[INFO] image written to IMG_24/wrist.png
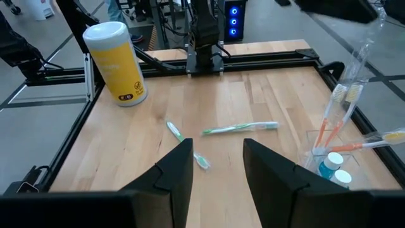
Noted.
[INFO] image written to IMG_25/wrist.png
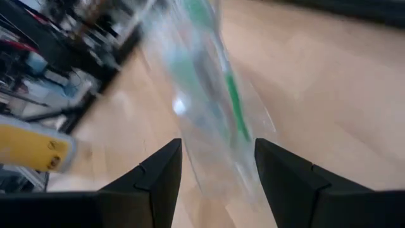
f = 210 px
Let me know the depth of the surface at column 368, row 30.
203 millimetres.
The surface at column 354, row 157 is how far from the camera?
170 millimetres.
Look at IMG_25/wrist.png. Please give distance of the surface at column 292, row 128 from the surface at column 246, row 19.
209 millimetres.
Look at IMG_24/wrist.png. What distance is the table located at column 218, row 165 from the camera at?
449 millimetres.
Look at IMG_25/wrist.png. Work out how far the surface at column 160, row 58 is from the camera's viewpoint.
474 millimetres.
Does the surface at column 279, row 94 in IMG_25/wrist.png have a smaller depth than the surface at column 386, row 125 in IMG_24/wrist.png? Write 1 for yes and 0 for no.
1
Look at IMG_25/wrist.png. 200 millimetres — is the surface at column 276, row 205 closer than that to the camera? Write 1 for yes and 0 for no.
1
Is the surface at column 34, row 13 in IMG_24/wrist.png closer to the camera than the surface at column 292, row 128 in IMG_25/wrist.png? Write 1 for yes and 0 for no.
0
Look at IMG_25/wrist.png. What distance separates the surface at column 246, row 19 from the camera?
334 millimetres.
